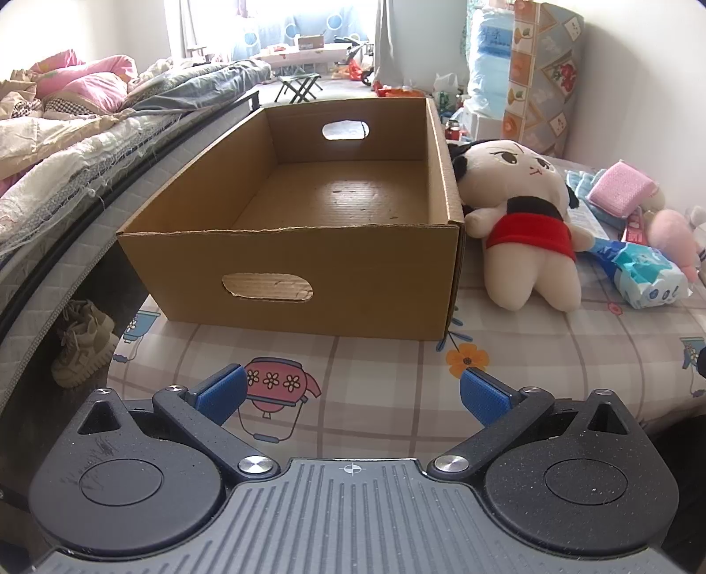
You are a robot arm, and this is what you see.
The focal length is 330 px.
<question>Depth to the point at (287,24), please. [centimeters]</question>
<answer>273.8 cm or so.</answer>
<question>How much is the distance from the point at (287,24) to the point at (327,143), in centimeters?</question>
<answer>Somewhere around 359.1 cm.</answer>
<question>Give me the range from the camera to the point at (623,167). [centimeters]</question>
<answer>Maybe 34.7 cm.</answer>
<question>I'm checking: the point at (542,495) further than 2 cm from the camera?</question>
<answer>yep</answer>
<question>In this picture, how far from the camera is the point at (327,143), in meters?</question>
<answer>0.492 m from the camera.</answer>
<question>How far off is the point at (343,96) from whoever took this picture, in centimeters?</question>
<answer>Estimated at 232.2 cm.</answer>
